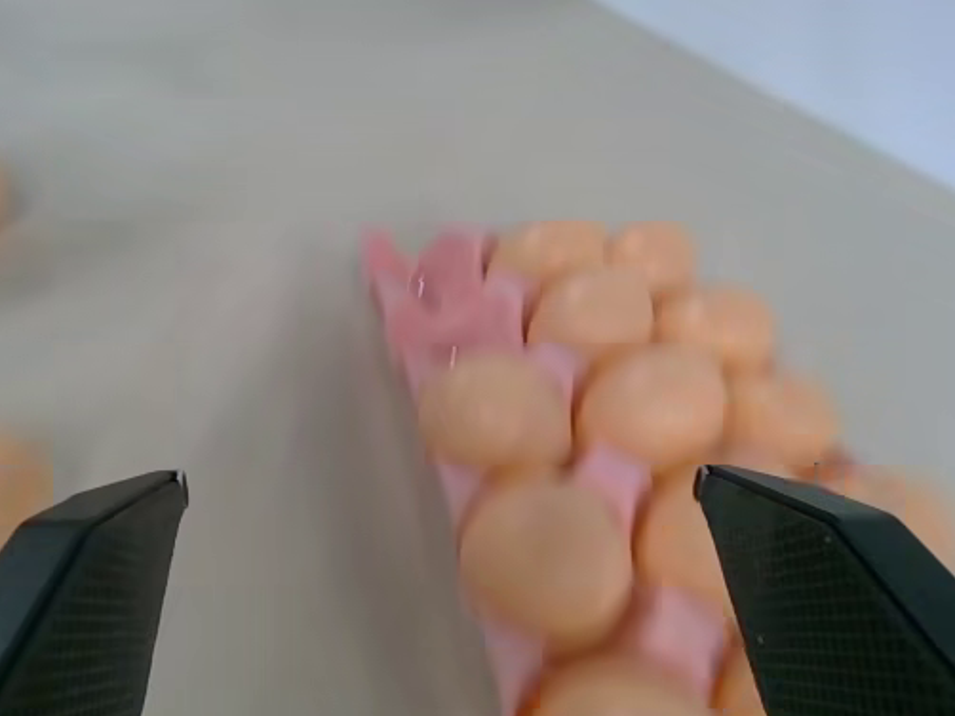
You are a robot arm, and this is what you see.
<question>Would a person carrying the pink egg carton at (442, 309) over to the smooth pale orange egg at (598, 311) have to move it toward the right or the left side of the photo?</question>
<answer>right</answer>
<question>width of the smooth pale orange egg at (598, 311) more than 0.02 m? (Y/N)</question>
<answer>Y</answer>
